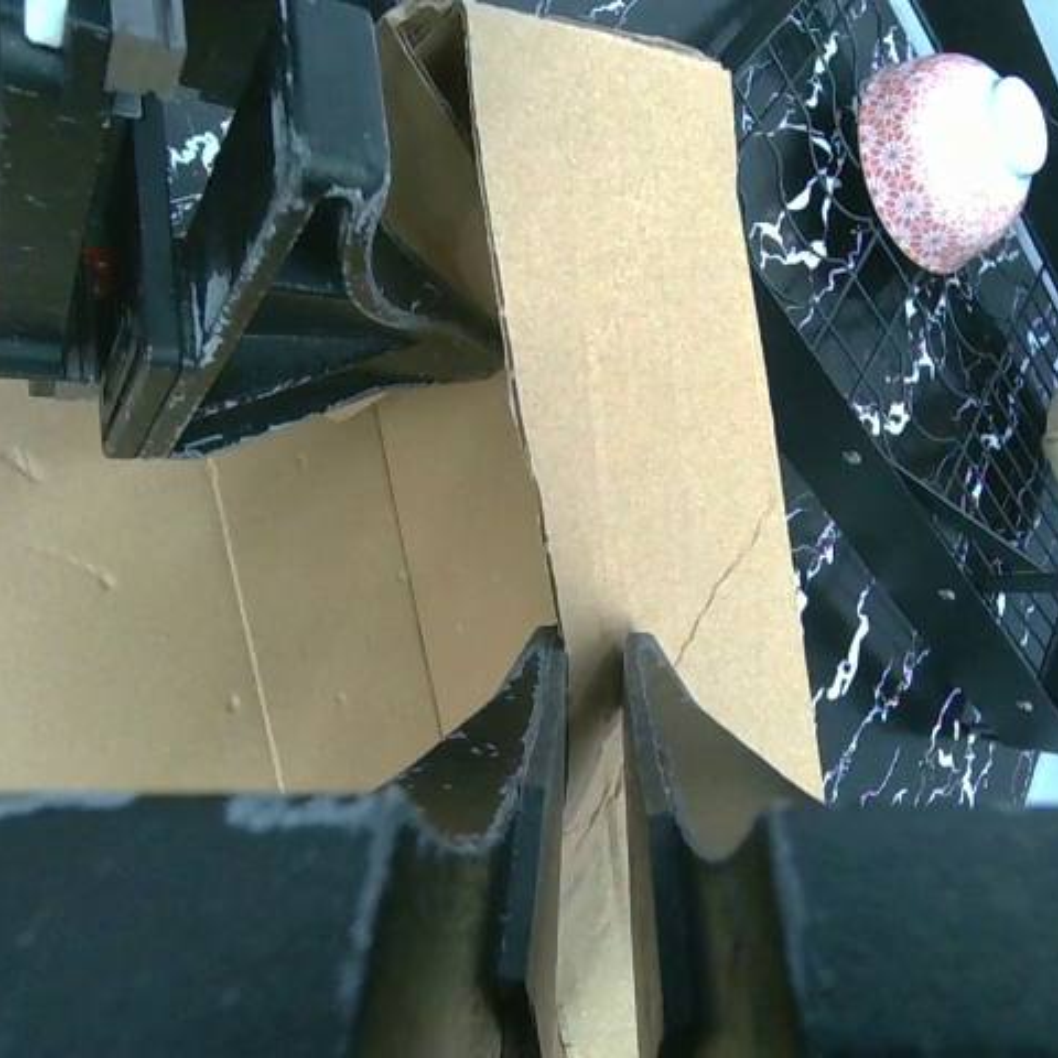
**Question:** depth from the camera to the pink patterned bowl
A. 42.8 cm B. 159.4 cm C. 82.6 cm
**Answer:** A

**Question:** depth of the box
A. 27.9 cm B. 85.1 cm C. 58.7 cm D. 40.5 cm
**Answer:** A

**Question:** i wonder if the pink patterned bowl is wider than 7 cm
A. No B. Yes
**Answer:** B

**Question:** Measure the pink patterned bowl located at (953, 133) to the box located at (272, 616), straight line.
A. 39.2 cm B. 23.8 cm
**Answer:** A

